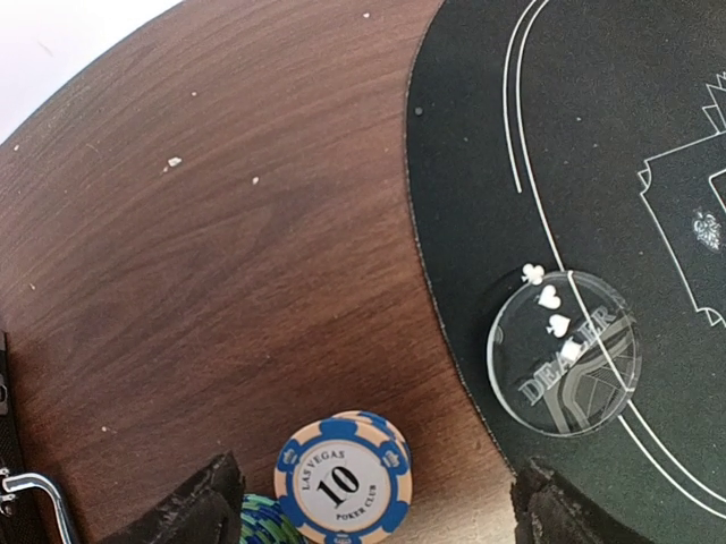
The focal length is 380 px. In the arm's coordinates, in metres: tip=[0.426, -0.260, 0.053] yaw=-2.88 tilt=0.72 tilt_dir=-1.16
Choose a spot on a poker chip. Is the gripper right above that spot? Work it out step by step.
Poker chip: at (344, 484)
Spot straight below the gripper: (378, 478)
Error right in the picture ≈ -0.009 m
Error up in the picture ≈ -0.003 m
Picture right, in the arm's axes = (cos(yaw), sin(yaw)) = (cos(-2.88), sin(-2.88)) = (-0.966, -0.259)
Picture up, in the arm's axes = (-sin(yaw), cos(yaw)) = (0.259, -0.966)
Move = error right · picture right + error up · picture up = -0.009 · (-0.966, -0.259) + (-0.003) · (0.259, -0.966) = (0.008, 0.005) m
Target = tip + move = (0.426, -0.260) + (0.008, 0.005) = (0.434, -0.255) m
Length of the move = √(0.008² + 0.005²) = 0.009 m
Lined up (within 0.02 m)? 0.009 < 0.02, so yes
